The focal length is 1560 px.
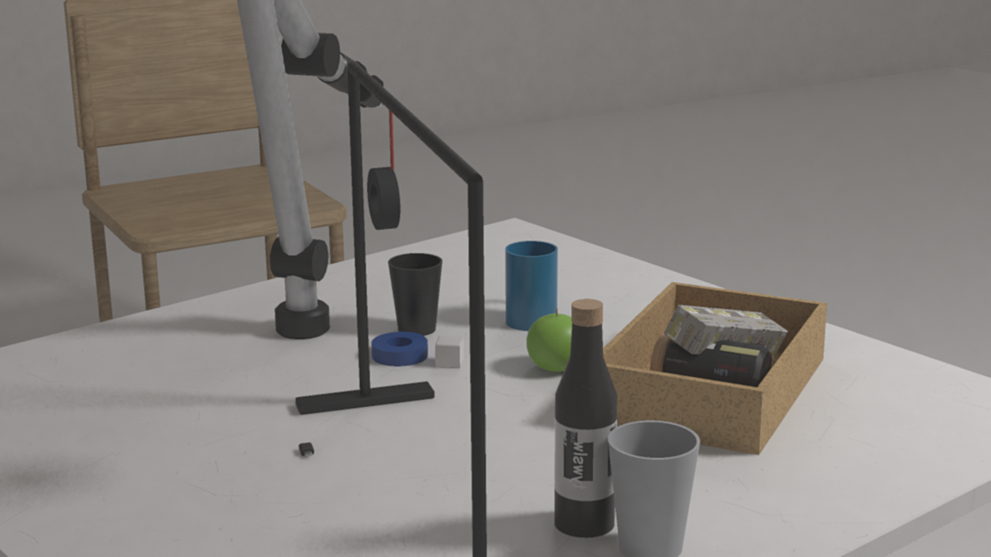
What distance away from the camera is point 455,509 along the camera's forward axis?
5.174ft

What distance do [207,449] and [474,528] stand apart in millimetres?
461

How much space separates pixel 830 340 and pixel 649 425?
58.4 centimetres

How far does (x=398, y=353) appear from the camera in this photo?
1930 millimetres

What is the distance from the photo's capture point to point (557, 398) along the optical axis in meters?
1.494

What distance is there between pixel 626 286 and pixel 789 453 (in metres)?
0.563

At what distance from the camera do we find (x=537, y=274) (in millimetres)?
2022

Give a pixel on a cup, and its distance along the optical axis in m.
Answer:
[416, 291], 2.004 m

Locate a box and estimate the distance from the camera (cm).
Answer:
(722, 326), 178.5 cm

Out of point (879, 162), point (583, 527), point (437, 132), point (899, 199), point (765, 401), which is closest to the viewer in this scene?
point (583, 527)

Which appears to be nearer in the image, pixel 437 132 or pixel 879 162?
pixel 879 162

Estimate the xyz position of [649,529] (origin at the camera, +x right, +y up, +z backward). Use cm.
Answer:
(14.3, -23.4, -145.6)

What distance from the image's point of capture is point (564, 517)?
1.521 meters

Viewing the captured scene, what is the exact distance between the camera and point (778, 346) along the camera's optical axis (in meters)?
1.898

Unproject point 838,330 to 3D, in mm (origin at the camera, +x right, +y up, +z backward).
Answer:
(447, -68, -2042)

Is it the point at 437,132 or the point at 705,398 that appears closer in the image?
the point at 705,398

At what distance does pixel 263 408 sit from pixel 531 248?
1.485 feet

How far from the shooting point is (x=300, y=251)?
6.541 ft

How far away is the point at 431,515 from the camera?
1.565 metres
